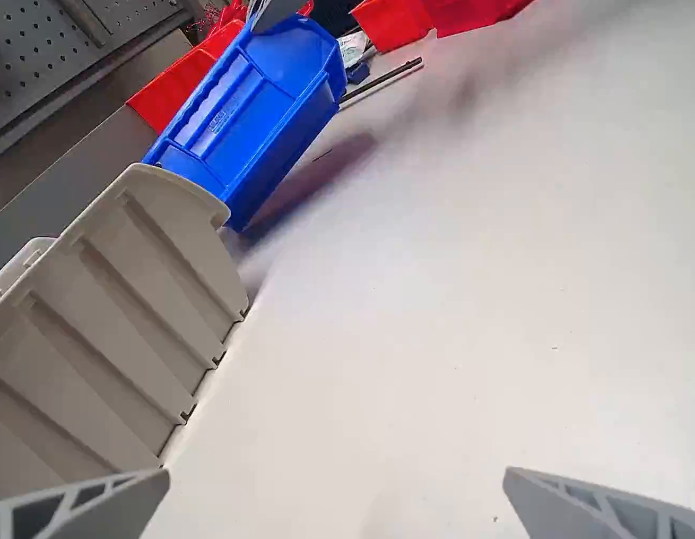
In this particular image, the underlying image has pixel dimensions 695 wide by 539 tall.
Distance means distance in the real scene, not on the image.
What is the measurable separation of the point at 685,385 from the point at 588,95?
23.9cm

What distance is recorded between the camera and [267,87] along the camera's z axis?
1.387ft

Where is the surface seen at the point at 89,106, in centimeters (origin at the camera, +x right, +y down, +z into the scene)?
(-33.6, -21.9, 66.2)

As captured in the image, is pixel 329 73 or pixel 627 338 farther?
pixel 329 73

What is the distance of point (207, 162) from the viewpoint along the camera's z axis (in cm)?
43.1

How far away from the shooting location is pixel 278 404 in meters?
0.262

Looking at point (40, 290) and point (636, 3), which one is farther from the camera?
point (636, 3)

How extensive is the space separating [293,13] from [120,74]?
434mm

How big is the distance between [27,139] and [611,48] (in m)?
0.600

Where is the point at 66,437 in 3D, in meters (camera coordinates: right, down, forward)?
(-0.141, 0.082, 0.239)

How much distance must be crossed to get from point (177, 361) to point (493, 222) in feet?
0.661

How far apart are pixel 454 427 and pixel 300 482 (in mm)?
72

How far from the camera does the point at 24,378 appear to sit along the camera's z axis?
22.6cm

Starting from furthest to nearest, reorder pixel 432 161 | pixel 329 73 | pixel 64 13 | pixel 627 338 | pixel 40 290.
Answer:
pixel 64 13
pixel 329 73
pixel 432 161
pixel 40 290
pixel 627 338

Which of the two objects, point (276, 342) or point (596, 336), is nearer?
point (596, 336)

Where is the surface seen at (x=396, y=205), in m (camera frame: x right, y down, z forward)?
(0.035, -0.045, 0.364)

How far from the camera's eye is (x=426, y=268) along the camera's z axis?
0.283m

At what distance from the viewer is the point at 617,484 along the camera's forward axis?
0.461 feet

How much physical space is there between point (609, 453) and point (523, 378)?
46 mm

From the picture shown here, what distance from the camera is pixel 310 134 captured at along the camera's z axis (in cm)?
44.3

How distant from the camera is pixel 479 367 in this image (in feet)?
0.676

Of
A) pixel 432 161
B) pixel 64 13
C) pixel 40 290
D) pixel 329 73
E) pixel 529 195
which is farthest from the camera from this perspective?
pixel 64 13

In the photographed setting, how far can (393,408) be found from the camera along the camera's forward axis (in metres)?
0.215
